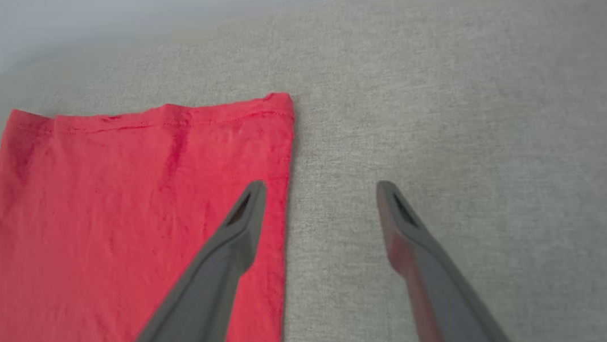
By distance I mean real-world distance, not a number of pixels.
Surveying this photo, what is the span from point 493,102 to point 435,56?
0.186ft

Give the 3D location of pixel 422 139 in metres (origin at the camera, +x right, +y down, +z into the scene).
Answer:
(0.084, -0.023, 0.193)

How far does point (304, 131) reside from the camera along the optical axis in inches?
8.56

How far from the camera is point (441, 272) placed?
0.070 meters

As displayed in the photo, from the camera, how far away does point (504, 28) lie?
208 millimetres

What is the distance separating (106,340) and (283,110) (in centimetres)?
22.2

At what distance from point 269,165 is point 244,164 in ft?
0.069

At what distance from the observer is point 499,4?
0.219 metres

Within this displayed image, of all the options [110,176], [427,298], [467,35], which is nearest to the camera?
[427,298]

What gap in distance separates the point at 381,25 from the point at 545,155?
0.162 metres

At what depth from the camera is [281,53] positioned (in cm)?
25.2

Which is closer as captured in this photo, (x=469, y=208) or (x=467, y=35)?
(x=469, y=208)

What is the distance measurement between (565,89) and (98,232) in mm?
378

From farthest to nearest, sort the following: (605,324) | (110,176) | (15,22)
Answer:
(15,22) → (110,176) → (605,324)

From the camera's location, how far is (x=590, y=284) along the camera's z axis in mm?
147

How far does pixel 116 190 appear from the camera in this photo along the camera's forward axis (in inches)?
9.65

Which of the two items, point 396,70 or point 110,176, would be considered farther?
point 110,176

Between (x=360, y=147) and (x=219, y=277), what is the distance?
153 mm

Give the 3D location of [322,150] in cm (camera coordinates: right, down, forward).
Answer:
(1.4, -1.5, 20.8)

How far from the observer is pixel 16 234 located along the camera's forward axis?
0.262 meters

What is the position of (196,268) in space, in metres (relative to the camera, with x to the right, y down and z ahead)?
(-0.027, 0.025, 0.071)

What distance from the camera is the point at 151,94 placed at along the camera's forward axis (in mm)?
274
